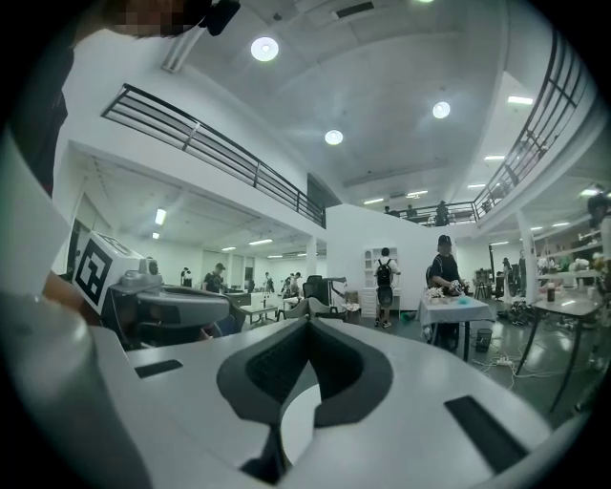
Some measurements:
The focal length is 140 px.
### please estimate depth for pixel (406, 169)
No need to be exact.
About 606 cm

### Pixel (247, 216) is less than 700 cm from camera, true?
Yes

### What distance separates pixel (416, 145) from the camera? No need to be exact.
About 454 cm

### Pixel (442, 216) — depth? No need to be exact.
About 489 cm

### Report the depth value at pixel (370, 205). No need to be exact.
About 937 cm

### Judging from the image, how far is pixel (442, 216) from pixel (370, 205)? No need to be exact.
About 495 cm

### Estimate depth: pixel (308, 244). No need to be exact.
About 479 cm

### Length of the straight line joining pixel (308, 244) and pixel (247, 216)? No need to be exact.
About 211 cm

